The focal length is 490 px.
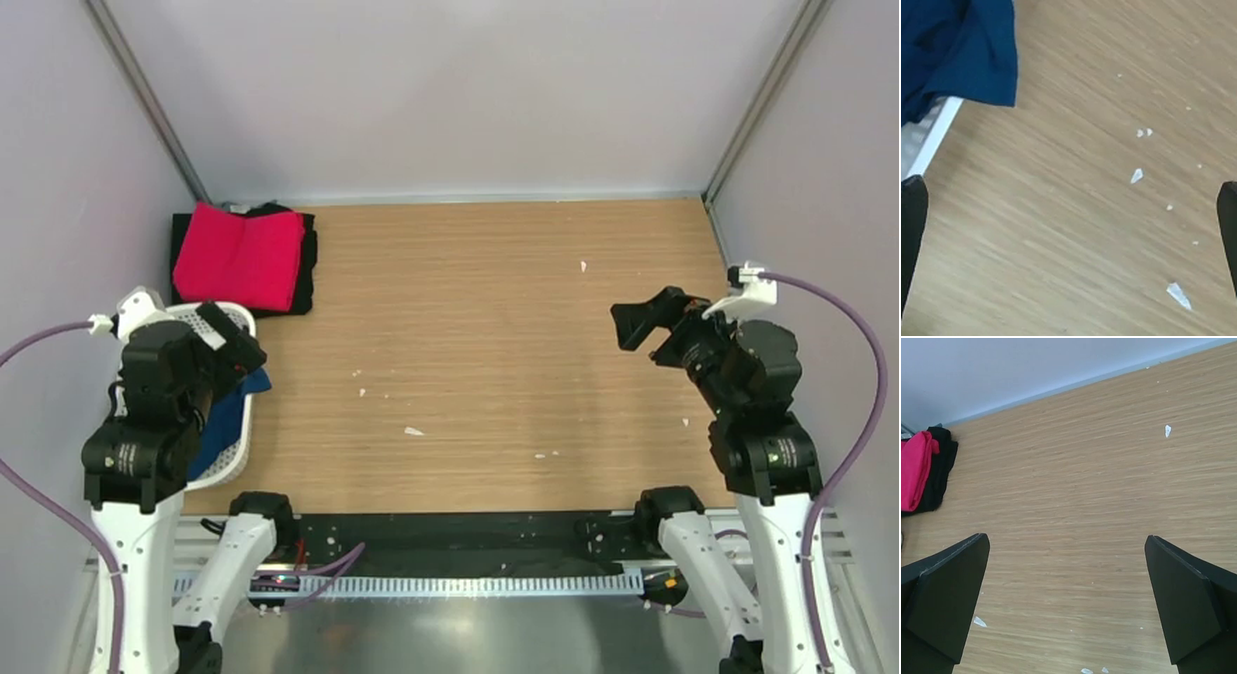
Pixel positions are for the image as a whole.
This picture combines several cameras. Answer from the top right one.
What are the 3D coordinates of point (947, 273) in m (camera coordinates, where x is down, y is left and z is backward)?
(0.087, 0.101, -0.419)

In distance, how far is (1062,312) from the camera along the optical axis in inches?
17.65

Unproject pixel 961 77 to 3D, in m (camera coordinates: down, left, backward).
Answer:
(-0.062, 0.073, -0.333)

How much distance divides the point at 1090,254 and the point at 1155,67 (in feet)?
0.631

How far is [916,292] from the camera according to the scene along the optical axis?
0.411 m

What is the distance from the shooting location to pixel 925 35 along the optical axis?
0.384 m

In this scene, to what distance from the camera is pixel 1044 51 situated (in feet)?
1.462

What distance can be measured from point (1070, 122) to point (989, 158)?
8.1 centimetres

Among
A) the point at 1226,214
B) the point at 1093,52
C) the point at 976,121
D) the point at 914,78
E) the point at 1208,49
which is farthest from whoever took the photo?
the point at 1208,49

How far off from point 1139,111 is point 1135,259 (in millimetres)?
142

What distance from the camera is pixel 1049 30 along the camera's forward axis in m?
0.447

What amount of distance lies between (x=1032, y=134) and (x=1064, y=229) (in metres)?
0.092

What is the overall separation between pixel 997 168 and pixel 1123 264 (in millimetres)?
149

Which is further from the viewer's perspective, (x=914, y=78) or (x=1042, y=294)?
(x=1042, y=294)

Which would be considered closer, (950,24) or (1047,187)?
(950,24)

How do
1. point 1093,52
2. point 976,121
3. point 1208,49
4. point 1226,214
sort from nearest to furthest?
point 1226,214
point 976,121
point 1093,52
point 1208,49

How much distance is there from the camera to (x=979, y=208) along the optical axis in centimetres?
42.7

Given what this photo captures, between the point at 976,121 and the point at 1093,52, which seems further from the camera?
the point at 1093,52

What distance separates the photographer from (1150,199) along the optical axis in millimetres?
476

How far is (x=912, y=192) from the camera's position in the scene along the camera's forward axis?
0.139 meters

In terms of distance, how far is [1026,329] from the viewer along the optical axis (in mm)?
439

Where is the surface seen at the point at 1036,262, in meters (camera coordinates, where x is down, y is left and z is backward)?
(0.082, 0.029, -0.442)

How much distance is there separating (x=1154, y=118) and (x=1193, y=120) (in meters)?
0.045
